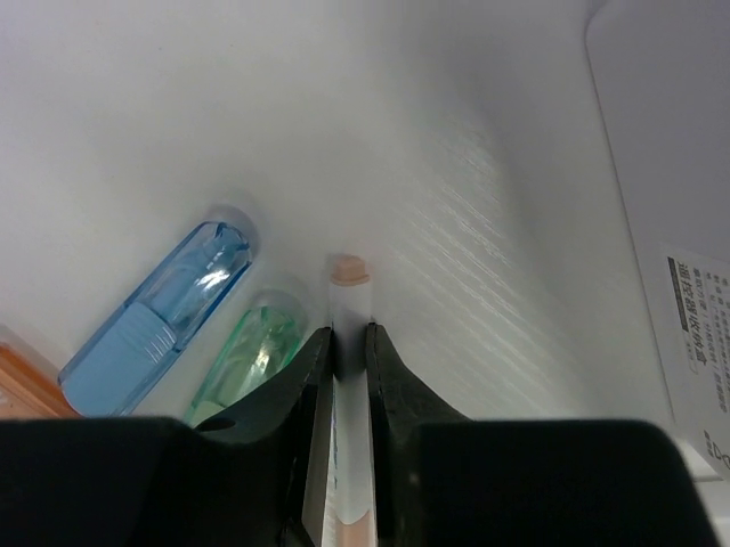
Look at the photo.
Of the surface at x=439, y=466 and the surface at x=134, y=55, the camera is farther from the surface at x=134, y=55.
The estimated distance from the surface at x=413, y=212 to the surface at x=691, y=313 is 7.9cm.
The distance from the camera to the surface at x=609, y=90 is 11.9cm.
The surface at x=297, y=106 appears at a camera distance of 13.6cm.
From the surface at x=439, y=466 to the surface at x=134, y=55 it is 15.2cm.
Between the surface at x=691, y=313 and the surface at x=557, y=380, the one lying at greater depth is the surface at x=557, y=380.
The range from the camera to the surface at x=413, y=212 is 14.0cm.
